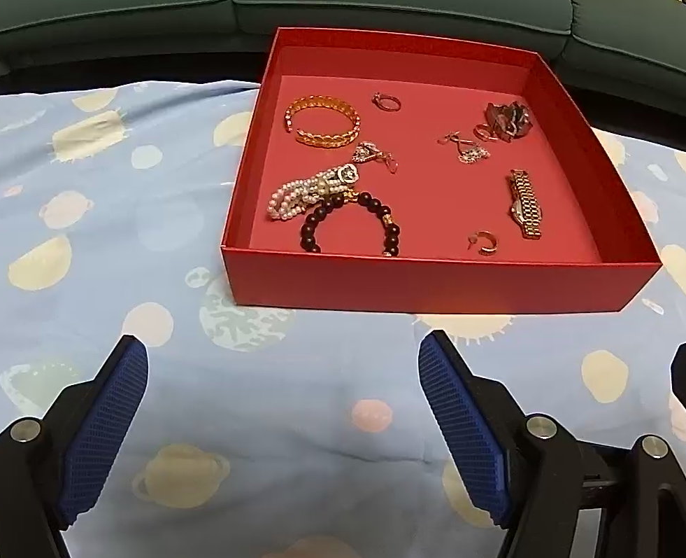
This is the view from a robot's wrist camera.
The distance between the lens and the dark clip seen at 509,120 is 0.32 m.
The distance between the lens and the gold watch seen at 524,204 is 0.27 m.
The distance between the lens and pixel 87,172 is 0.27 m.
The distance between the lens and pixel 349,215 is 0.27 m.
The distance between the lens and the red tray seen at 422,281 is 0.20 m.
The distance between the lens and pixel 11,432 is 0.06 m.
